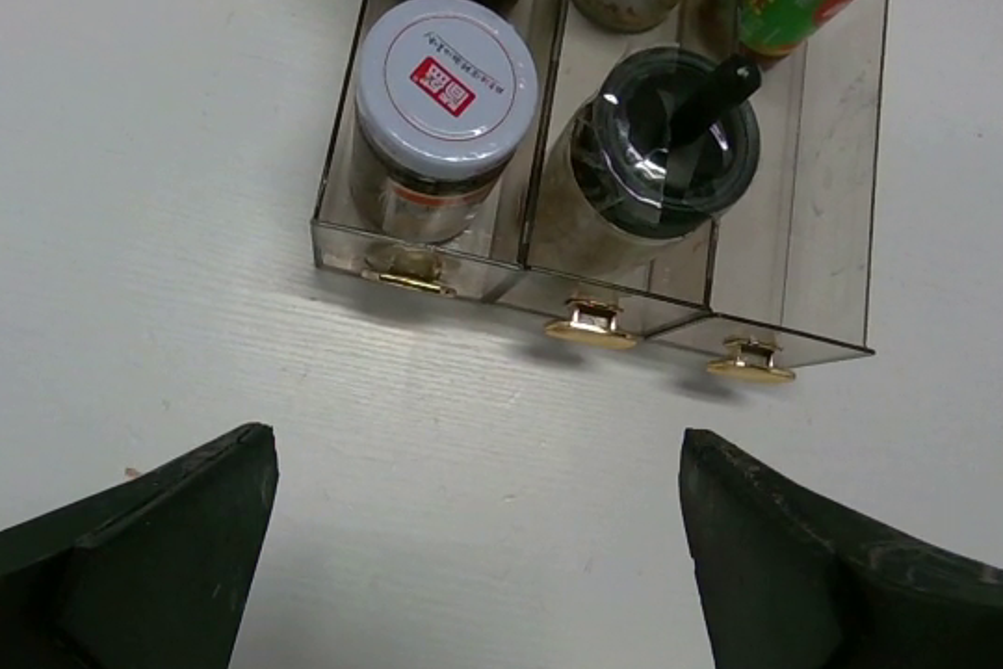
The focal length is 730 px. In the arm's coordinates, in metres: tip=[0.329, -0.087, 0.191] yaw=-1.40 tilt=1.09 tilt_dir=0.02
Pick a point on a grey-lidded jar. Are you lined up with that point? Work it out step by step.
Grey-lidded jar: pixel (444, 80)
Going straight down, the gripper lands at: (372, 469)
Offset right in the picture ≈ 0.007 m
Offset up in the picture ≈ 0.124 m
Picture right, in the arm's axes = (cos(yaw), sin(yaw)) = (cos(-1.40), sin(-1.40)) = (0.170, -0.985)
Picture up, in the arm's axes = (-sin(yaw), cos(yaw)) = (0.985, 0.170)
Move = offset right · picture right + offset up · picture up = 0.007 · (0.170, -0.985) + 0.124 · (0.985, 0.170) = (0.123, 0.014) m
Target = tip + move = (0.329, -0.087) + (0.123, 0.014) = (0.452, -0.073) m
Distance to move = √(0.123² + 0.014²) = 0.124 m
Lined up (within 0.02 m)? 0.124 ≥ 0.02, so no
